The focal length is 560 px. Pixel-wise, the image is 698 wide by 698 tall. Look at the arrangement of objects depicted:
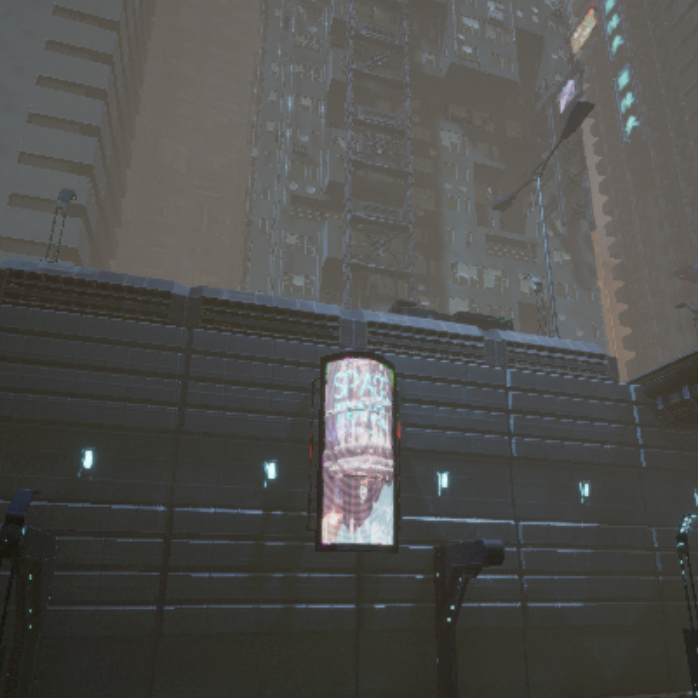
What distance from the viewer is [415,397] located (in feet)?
66.8

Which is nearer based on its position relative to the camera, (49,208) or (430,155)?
(49,208)

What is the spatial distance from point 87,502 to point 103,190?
29990mm

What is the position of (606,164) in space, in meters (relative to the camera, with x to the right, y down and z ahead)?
(30.06, -21.07, 66.62)

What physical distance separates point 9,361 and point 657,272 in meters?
60.6

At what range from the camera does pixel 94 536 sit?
1597 cm

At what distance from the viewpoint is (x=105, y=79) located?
39414mm

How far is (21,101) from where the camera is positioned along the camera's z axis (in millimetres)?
37079

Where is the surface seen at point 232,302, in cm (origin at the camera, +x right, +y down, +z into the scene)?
(-412, -155, 2025)

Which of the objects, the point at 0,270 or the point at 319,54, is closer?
the point at 0,270

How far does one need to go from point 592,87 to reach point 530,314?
4788 cm

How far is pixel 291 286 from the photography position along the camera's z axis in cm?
3741

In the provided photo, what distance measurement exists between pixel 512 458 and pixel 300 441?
8.22 m

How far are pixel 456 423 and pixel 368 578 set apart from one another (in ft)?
21.4

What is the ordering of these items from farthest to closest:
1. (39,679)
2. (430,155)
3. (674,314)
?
(674,314) → (430,155) → (39,679)

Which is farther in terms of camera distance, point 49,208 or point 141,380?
point 49,208

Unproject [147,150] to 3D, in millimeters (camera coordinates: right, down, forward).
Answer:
(-26262, -25368, 77063)

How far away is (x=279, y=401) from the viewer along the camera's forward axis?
18906 mm

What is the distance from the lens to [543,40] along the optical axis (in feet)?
164

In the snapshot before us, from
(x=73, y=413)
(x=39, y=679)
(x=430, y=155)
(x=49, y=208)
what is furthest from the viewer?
(x=430, y=155)

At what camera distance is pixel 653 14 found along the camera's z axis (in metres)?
66.7

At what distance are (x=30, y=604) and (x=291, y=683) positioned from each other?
7513 millimetres

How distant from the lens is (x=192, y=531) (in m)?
16.5
